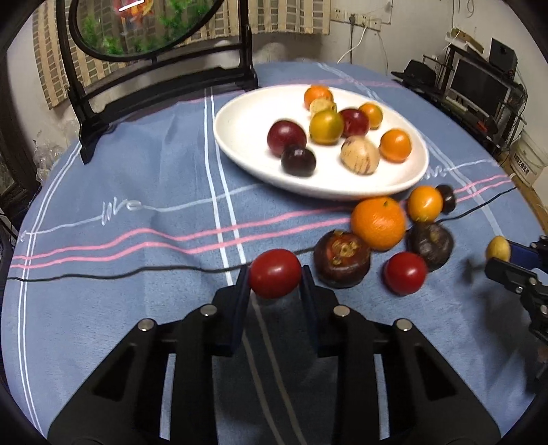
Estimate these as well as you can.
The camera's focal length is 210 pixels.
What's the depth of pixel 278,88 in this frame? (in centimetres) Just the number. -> 28.6
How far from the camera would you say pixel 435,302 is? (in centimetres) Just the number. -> 12.0
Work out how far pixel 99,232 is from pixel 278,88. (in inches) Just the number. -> 12.3
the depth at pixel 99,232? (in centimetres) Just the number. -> 16.2
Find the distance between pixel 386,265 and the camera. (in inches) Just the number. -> 5.2
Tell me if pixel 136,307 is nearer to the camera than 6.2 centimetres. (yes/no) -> no
